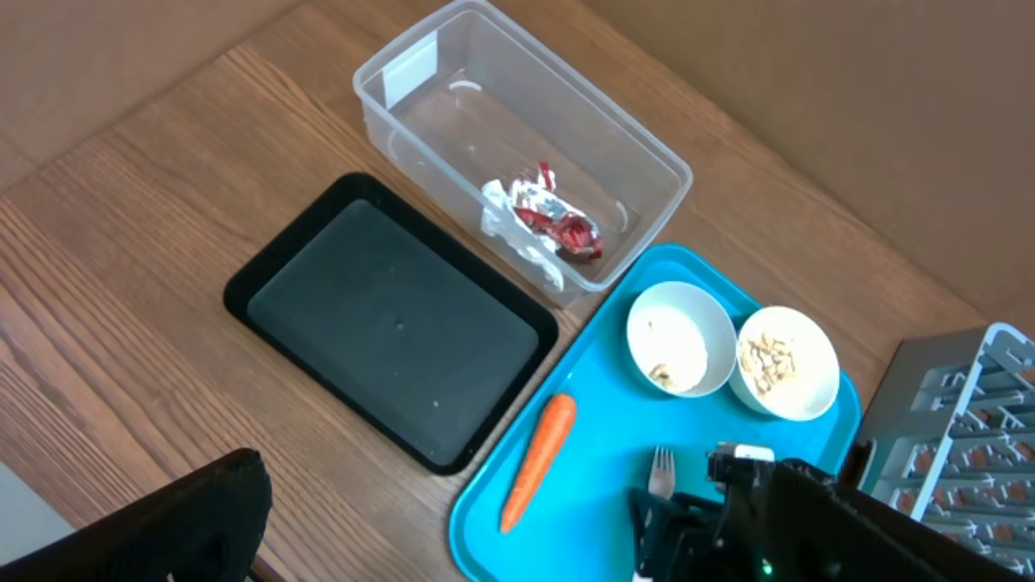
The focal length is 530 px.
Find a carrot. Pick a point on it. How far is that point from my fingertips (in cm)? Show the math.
Where the fingertips would meet: at (514, 478), depth: about 9.5 cm
Carrot: at (558, 413), depth: about 49.9 cm
Forward = object depth - fingertip depth = 49.9 - 9.5 = 40.4 cm
Right of the fingertips: about 3.8 cm
Down from the fingertips: about 8.0 cm
Distance = sqrt(forward^2 + right^2 + down^2) = sqrt(40.4^2 + 3.8^2 + 8.0^2) = 41.4 cm
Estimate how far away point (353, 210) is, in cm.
55.4
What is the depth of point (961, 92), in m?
0.532
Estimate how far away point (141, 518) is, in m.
0.066
